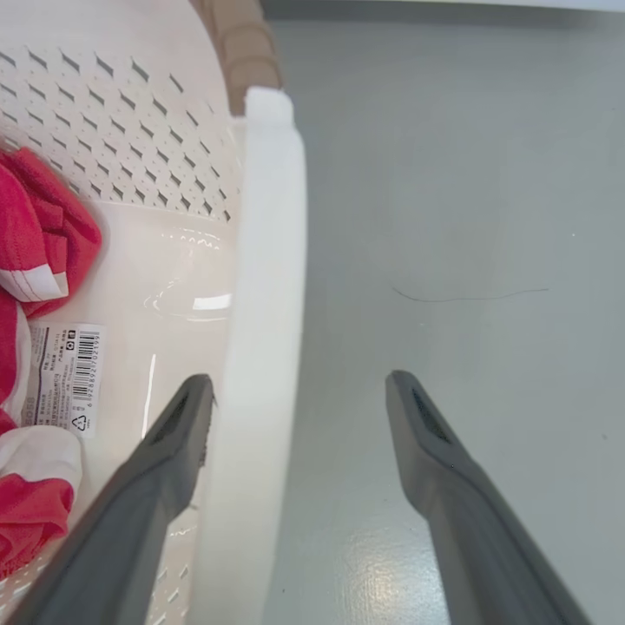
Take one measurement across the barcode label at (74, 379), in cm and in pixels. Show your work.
Real size ≈ 3.4 cm
Edges: (30, 374), (99, 382)
Size in the image = √((99 - 30)² + (382 - 374)²) = 69 px
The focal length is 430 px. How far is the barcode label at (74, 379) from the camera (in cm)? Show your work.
Depth = focal length × real size / size in the image = 430 × 3.4 / 69 = 21.2 cm
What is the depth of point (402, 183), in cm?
21.9
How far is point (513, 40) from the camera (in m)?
0.217
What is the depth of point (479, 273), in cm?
21.1
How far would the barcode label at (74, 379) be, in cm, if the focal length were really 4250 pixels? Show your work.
Depth = focal length × real size / size in the image = 4250 × 3.4 / 69 = 209.4 cm
